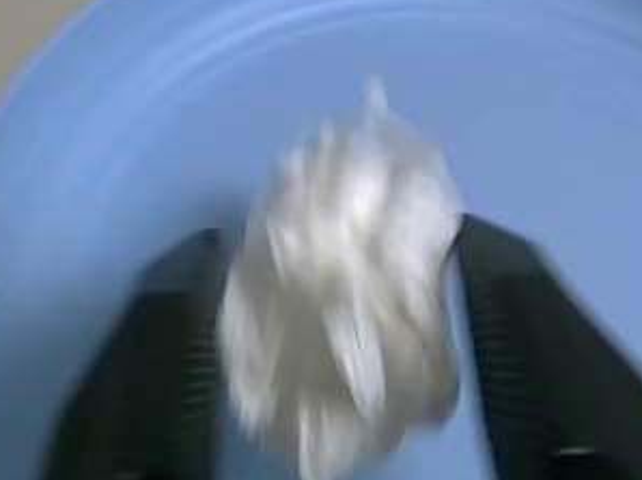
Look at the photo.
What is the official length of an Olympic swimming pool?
An Olympic swimming pool is 50 metres long.

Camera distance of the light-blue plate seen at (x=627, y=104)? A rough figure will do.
Around 210 mm

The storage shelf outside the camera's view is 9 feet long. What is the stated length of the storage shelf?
9 feet

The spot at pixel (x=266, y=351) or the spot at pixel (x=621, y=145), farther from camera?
The spot at pixel (x=621, y=145)

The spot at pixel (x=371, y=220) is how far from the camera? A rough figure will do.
Around 124 mm

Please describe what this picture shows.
The blurry picture shows a crumpled, whitish object between two dark gripper fingers, above a smooth blue surface with a curved rim.

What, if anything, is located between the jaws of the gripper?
A crumpled white wad

